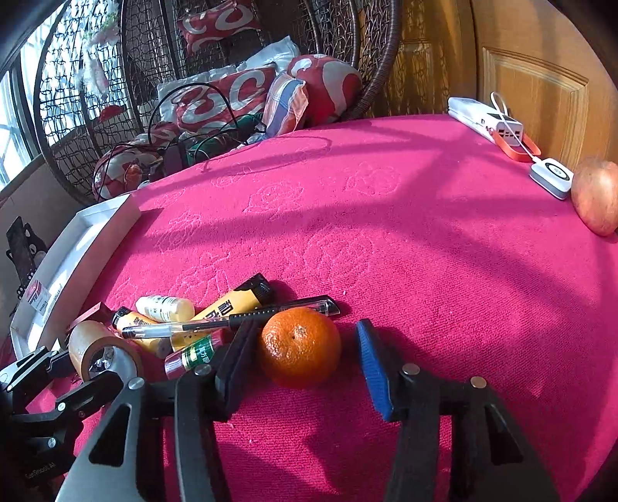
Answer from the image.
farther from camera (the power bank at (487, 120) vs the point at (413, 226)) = power bank at (487, 120)
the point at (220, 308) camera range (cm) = 14.1
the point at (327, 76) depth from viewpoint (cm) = 30.7
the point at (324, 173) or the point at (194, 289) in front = point at (194, 289)
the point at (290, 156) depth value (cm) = 29.5
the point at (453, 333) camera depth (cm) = 11.1
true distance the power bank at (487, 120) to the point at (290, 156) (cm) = 30.7
